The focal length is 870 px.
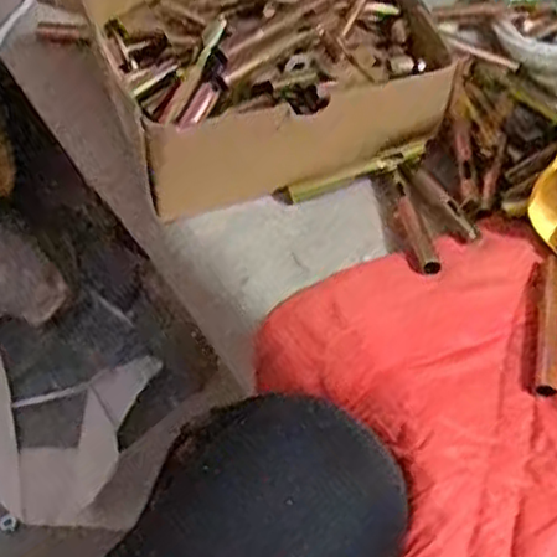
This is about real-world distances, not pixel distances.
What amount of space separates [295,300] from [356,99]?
0.120m

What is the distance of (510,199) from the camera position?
19.93 inches

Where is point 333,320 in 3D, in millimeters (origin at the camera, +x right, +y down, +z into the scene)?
(28, 22, 443)

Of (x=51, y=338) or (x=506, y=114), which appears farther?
(x=51, y=338)

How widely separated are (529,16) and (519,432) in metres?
0.334

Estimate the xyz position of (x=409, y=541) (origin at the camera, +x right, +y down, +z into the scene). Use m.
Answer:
(0.057, 0.113, 0.365)

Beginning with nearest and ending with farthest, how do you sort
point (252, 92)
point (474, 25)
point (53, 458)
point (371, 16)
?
point (252, 92)
point (371, 16)
point (474, 25)
point (53, 458)

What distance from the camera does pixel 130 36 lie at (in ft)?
1.833

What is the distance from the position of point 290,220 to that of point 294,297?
0.074 m

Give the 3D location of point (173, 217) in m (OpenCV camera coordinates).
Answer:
(-0.063, -0.036, 0.525)

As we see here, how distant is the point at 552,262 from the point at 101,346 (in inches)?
24.21

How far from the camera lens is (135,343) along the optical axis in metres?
0.958

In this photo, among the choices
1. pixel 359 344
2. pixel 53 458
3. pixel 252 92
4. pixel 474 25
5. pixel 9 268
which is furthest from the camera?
pixel 9 268

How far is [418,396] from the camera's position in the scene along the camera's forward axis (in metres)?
0.410

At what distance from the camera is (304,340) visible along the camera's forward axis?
0.441 m

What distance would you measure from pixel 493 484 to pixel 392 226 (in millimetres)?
175

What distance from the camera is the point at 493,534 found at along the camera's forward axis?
367mm

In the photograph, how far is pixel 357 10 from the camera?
54.5cm

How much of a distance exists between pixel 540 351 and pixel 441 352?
5.1 cm

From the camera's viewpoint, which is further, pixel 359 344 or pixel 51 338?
pixel 51 338

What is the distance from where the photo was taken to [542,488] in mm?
383

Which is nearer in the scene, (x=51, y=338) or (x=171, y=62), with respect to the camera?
(x=171, y=62)

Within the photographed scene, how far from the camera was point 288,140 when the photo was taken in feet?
1.635
